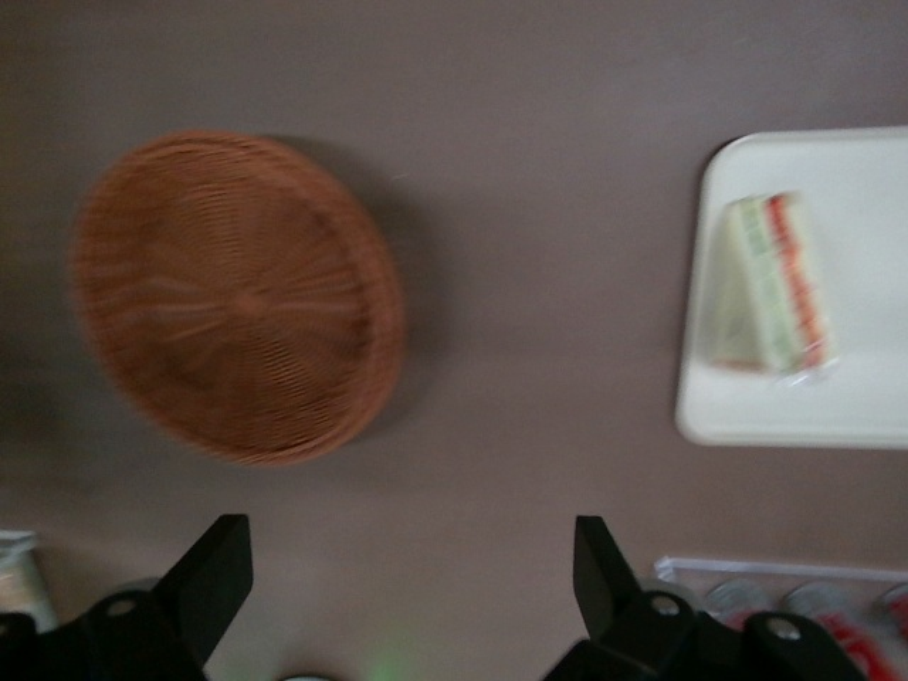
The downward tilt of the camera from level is 68 deg.
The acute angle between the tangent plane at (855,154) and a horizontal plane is 1 deg.
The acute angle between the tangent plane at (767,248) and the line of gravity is 55 deg.
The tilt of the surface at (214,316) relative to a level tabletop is 0 deg.
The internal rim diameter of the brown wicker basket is 10.5 inches.
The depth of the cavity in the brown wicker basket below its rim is 1.7 inches.
